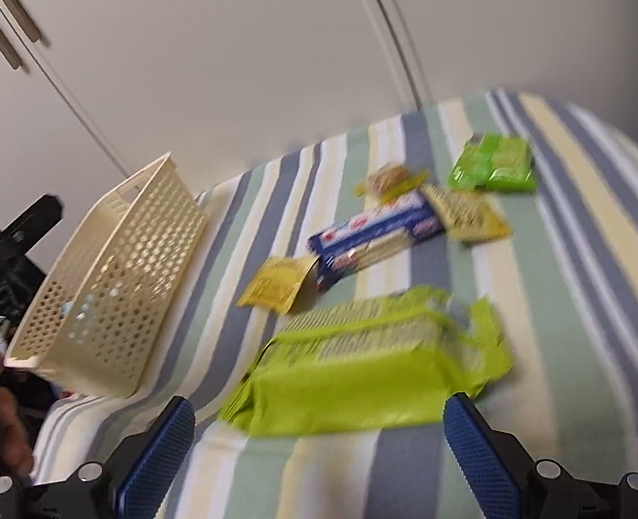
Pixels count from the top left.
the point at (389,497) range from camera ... 115 mm.
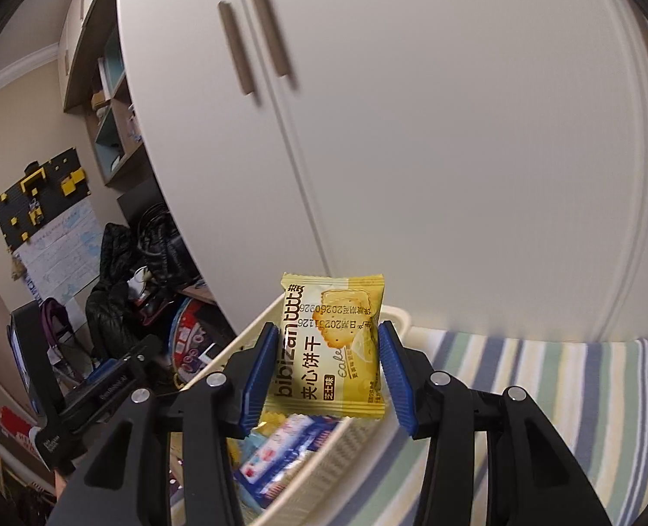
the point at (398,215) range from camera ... 300 mm.
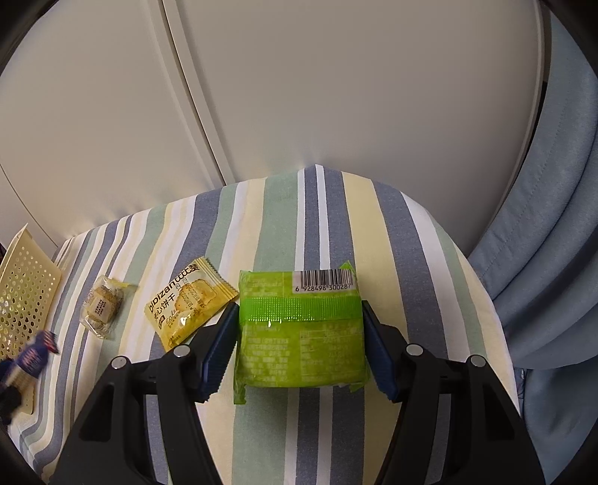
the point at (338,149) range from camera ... 215 mm.
